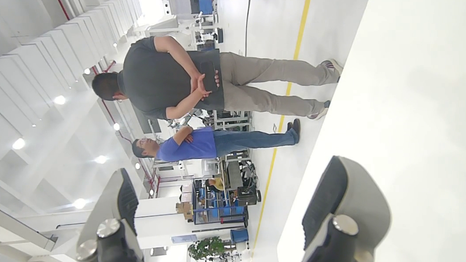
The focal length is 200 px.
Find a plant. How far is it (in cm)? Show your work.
Position in the image: (212, 245)
Endpoints: (188, 253), (223, 243)
Apparent span = √((223 - 188)² + (253 - 243)²) = 36 px
Physical span ≈ 111.9 cm
Distance = focal length × physical span / apparent span = 200 × 111.9 / 36 = 621.7 cm
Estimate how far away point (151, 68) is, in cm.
121.9
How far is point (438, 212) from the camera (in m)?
0.238
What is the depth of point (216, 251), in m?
5.910
